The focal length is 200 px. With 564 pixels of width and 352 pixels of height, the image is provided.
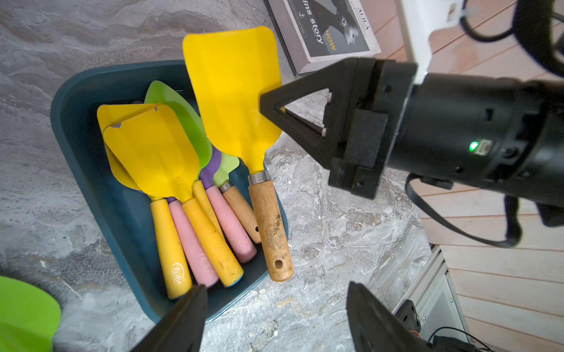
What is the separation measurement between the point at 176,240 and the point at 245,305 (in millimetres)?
134

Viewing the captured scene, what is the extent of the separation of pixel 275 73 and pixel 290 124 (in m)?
0.039

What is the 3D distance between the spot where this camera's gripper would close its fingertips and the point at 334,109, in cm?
9.6

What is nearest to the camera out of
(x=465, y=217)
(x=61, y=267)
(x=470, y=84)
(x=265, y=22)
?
(x=470, y=84)

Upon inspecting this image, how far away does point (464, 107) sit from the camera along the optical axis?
0.092 meters

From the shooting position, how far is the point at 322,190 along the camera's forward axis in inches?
14.73

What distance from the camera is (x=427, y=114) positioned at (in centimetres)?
9.7

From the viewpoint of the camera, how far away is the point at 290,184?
0.339 meters

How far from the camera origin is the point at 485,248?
19.42 inches

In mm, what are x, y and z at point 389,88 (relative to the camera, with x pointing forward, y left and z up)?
(87, -50, 38)

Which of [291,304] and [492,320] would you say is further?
[492,320]

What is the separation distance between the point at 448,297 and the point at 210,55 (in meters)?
0.762

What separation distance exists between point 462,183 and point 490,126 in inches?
1.07

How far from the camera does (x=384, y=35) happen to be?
0.529 metres

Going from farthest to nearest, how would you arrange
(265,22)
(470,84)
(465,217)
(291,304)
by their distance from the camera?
(465,217)
(265,22)
(291,304)
(470,84)

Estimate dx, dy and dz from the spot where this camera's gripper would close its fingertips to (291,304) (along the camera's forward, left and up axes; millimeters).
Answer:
(210, -23, -129)

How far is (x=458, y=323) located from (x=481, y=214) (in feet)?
0.986

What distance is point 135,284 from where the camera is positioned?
16.4 centimetres

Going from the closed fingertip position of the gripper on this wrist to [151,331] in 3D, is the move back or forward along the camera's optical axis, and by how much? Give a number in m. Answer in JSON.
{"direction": "back", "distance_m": 0.030}

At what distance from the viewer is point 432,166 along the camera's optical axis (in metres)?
0.102

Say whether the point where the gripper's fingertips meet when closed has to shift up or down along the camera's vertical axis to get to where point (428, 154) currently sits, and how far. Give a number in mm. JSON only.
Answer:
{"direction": "up", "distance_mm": 63}

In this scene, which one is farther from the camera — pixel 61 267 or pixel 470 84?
pixel 61 267

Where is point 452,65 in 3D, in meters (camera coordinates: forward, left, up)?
(0.449, -0.401, 0.244)

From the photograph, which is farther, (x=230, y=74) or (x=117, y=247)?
(x=117, y=247)

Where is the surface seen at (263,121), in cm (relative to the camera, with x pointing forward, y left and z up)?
(15.8, 1.0, 4.4)

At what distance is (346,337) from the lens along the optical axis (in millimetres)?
348

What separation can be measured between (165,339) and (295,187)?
11.48 inches
